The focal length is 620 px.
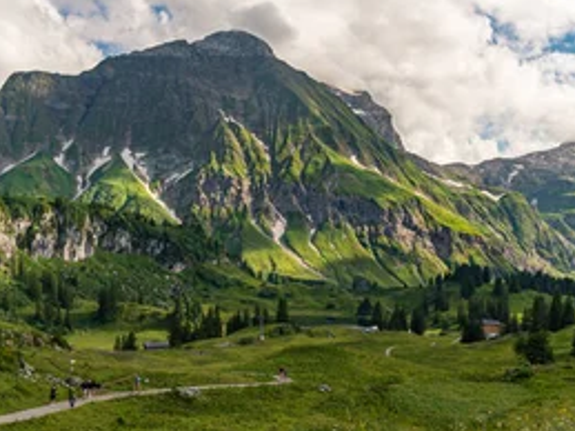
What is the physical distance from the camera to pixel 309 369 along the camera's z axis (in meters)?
77.3

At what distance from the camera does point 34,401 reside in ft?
174

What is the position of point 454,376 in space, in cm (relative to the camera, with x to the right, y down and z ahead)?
(1955, 1888, 6845)

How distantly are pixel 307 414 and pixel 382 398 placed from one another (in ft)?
22.6

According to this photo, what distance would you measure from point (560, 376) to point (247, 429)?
1133 inches

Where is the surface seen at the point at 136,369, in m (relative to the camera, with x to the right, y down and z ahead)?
(-18.60, 20.02, 80.46)

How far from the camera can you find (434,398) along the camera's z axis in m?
51.0

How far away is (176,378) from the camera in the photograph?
237 feet

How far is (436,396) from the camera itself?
51848mm

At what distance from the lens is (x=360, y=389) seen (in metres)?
58.0

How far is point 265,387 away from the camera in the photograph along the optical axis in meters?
60.0

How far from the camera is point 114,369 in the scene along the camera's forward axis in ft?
257

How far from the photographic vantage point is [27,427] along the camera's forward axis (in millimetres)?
40716

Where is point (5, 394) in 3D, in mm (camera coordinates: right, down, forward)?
(-21937, 14506, 51572)
